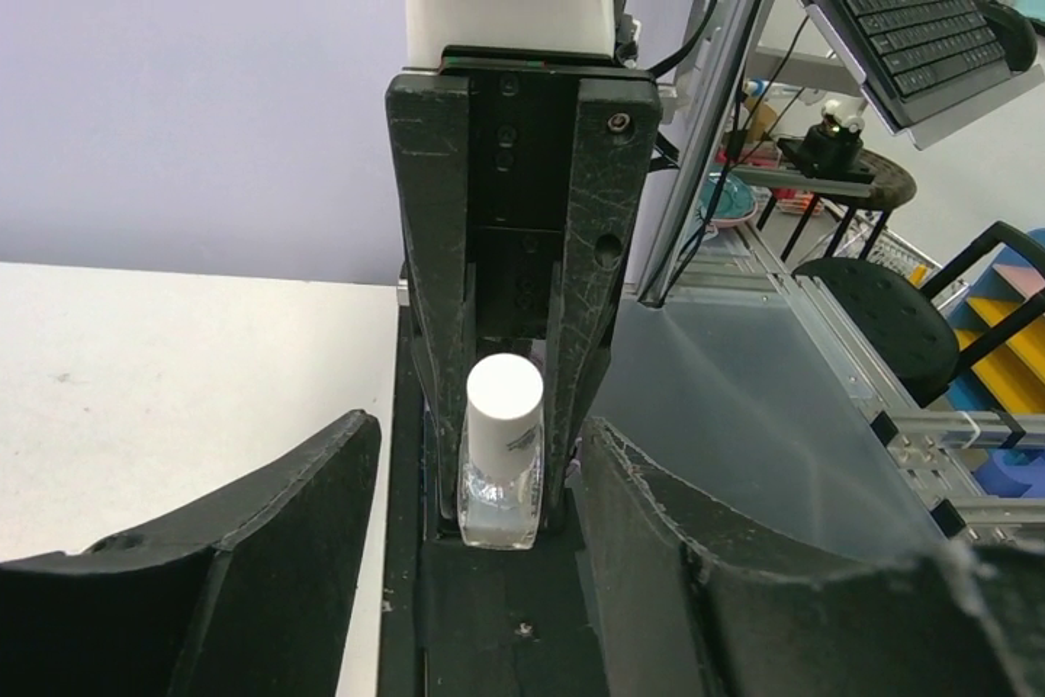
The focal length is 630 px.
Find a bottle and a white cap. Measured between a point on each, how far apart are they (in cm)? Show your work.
Bottle: at (502, 429), depth ~ 12.7 cm
White cap: at (502, 381), depth ~ 12.6 cm
Gap across the image ~ 1.0 cm
Depth gap = 12.7 - 12.6 = 0.1 cm
Total distance = sqrt(gap across the image**2 + depth gap**2) = sqrt(1.0**2 + 0.1**2) = 1.0 cm
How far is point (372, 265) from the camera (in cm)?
81.6
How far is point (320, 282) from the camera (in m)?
0.824
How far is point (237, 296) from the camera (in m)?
0.727
